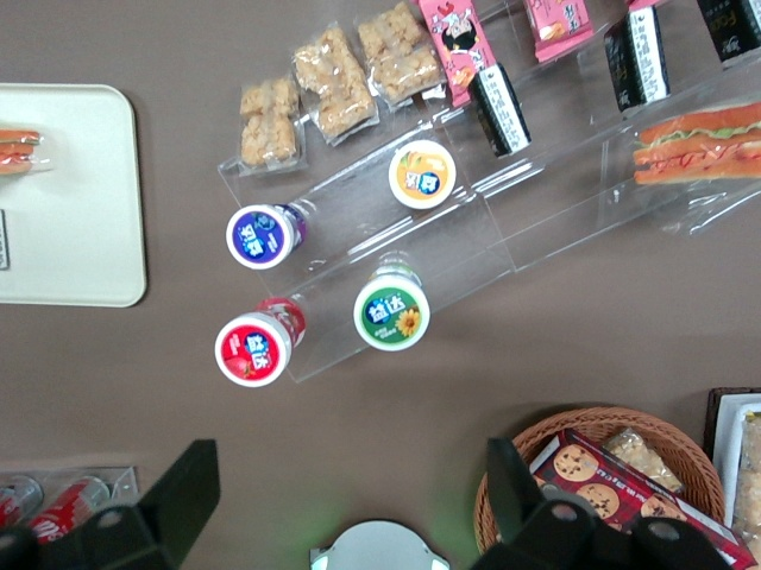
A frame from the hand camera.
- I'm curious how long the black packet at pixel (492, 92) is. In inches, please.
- approx. 2.9 inches
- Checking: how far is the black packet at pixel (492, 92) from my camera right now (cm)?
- approx. 38.3 centimeters
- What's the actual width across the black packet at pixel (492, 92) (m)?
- approx. 0.035 meters
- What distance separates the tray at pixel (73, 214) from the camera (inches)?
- approx. 22.3 inches
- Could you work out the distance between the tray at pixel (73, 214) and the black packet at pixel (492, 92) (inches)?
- approx. 20.4 inches
